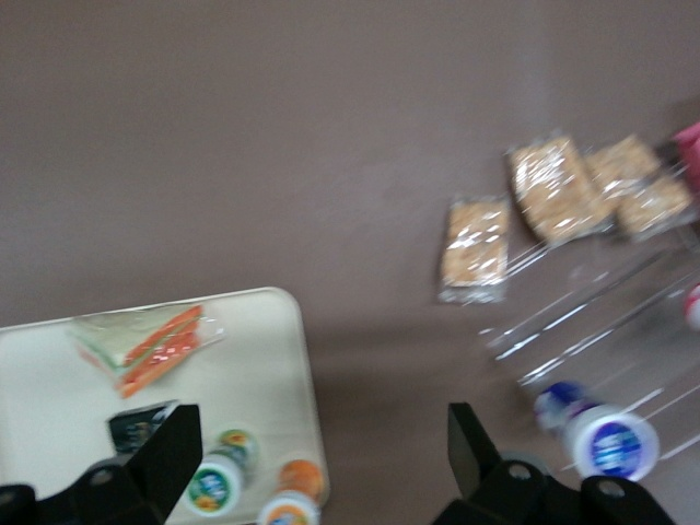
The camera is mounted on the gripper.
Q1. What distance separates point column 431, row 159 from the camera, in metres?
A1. I'd estimate 0.474 metres.

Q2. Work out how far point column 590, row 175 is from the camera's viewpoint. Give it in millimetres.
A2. 441 millimetres, roughly.

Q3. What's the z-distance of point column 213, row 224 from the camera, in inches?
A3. The depth is 19.1 inches.

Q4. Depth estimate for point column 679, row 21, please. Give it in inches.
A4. The camera is 18.1 inches from point column 679, row 21.

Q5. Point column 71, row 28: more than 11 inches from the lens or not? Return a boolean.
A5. True

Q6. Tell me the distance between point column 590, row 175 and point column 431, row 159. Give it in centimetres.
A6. It comes to 16.7 centimetres.

